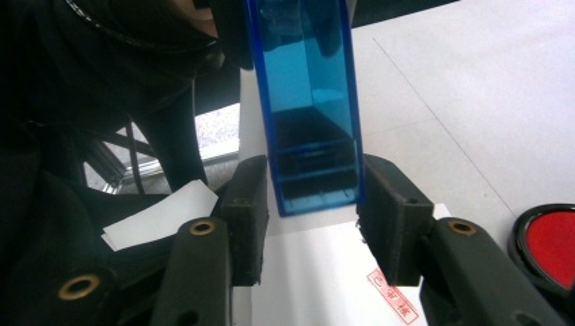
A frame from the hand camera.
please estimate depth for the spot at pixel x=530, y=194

20.5 cm

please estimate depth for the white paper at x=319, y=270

20.2 cm

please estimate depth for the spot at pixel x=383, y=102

31.3 cm

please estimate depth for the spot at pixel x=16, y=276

20.6 cm

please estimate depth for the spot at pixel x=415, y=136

26.9 cm

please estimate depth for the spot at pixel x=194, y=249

6.1 cm

